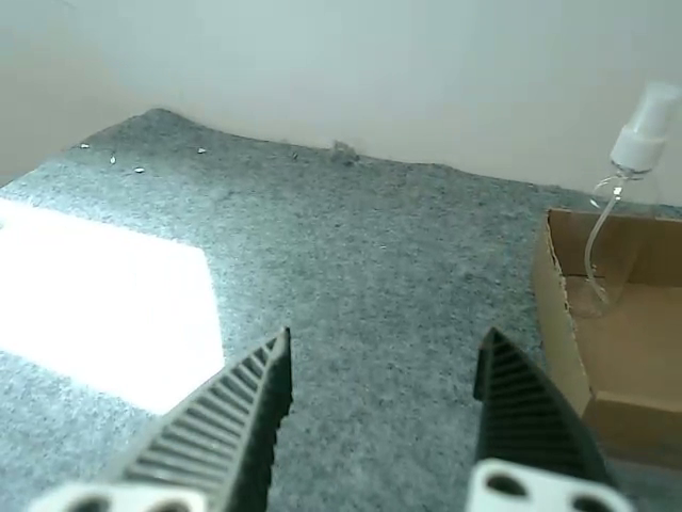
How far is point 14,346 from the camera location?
1.185ft

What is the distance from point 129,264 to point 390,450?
0.285 metres

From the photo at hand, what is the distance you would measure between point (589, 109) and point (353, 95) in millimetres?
273

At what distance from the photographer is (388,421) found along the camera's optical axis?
0.312m

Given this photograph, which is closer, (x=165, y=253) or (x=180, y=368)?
(x=180, y=368)

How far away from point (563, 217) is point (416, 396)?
0.612 ft

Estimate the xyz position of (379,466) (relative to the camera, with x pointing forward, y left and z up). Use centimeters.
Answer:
(28.9, -2.4, -12.4)

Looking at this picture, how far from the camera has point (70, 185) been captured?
1.780 feet

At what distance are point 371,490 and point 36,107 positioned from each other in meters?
0.841

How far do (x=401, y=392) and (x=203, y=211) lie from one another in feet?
0.955

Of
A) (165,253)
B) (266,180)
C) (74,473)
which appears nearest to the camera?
(74,473)

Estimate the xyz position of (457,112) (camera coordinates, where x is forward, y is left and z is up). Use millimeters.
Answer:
(579, -141, 177)

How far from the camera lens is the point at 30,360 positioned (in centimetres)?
35.2

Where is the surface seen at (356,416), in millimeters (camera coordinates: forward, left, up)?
(316, -11, -103)

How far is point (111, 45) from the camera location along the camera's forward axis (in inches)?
27.27

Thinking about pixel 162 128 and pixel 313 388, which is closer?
pixel 313 388

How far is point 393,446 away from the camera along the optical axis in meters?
0.299

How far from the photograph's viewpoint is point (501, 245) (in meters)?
0.461

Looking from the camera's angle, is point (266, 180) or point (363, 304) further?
point (266, 180)

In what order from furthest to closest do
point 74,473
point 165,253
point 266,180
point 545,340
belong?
point 266,180 → point 165,253 → point 545,340 → point 74,473

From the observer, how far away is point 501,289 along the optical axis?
412 millimetres

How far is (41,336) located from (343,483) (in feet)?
0.841

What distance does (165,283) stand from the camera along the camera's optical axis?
416 millimetres
